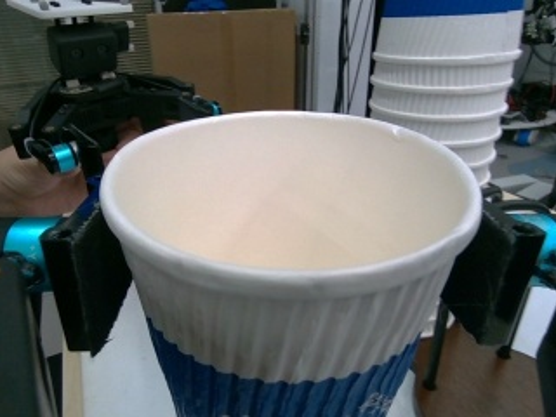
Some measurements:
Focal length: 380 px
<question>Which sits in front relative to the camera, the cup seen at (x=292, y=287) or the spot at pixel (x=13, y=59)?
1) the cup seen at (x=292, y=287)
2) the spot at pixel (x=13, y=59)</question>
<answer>1) the cup seen at (x=292, y=287)</answer>
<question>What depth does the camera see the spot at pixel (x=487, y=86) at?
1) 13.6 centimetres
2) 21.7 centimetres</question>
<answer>2) 21.7 centimetres</answer>
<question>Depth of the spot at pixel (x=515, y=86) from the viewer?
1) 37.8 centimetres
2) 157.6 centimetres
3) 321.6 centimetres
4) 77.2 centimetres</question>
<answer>3) 321.6 centimetres</answer>
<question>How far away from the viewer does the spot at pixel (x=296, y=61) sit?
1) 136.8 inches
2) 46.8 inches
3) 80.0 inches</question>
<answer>3) 80.0 inches</answer>
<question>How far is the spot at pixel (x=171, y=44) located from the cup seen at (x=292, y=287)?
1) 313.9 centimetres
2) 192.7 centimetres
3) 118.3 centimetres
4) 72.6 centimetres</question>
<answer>2) 192.7 centimetres</answer>
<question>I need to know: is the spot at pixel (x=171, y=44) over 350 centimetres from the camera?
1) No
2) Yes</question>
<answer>1) No</answer>
